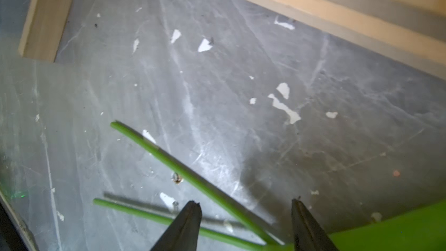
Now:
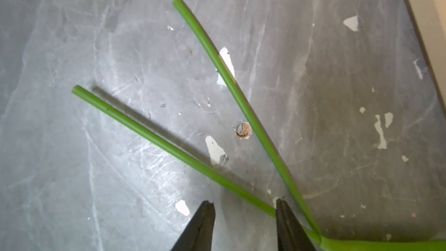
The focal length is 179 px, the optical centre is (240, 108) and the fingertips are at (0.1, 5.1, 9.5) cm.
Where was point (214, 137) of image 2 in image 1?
[164, 192]
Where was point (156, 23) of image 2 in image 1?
[112, 142]
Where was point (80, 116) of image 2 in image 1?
[106, 215]
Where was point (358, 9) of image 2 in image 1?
[202, 32]
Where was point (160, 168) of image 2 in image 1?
[147, 230]
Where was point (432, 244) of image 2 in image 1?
[441, 205]
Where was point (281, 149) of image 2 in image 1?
[208, 176]
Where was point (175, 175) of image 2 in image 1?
[156, 231]
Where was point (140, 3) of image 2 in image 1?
[103, 136]
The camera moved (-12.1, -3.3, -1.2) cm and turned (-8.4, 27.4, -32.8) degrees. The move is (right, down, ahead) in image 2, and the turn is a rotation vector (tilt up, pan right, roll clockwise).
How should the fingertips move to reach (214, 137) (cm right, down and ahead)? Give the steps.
Match in image 1: (164, 192)
Lens distortion: small
With the camera's turn undone = (164, 192) rotated by (8.4, -27.4, 32.8) degrees = (-14, 87)
Parallax in x = -14 - 214 = -228 px
Pixels from centre = -14 - 240 = -254 px
Depth = (focal length * move right - pixels from centre * move ahead) / parallax = (179 * (-12.1) - (-254) * (-1.2)) / (-228) = (-2165.9 - 304.8) / (-228) = -2470.7 / (-228) = 10.8 cm
Right of the camera: about -1.6 cm
Down from the camera: about 1.6 cm
Offset = (right, down, depth) - fingertips = (-1.6, 1.6, 10.8) - (0.1, 5.1, 9.5) = (-1.7, -3.5, 1.3) cm
If I closed now, would that point be between the fingertips? no
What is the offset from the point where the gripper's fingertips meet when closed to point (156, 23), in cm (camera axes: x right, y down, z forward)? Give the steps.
Match in image 1: (112, 142)
Lens distortion: small
With the camera's turn undone = (112, 142) rotated by (8.4, -27.4, 32.8) degrees = (-98, -41)
Parallax in x = -98 - 156 = -254 px
Pixels from centre = -98 - 240 = -338 px
Depth = (focal length * move right - pixels from centre * move ahead) / parallax = (179 * (-12.1) - (-338) * (-1.2)) / (-254) = (-2165.9 - 405.6) / (-254) = -2571.5 / (-254) = 10.1 cm
Right of the camera: about -4.8 cm
Down from the camera: about -4.5 cm
Offset = (right, down, depth) - fingertips = (-4.8, -4.5, 10.1) - (0.1, 5.1, 9.5) = (-4.9, -9.6, 0.6) cm
If I closed now, would that point be between the fingertips? no
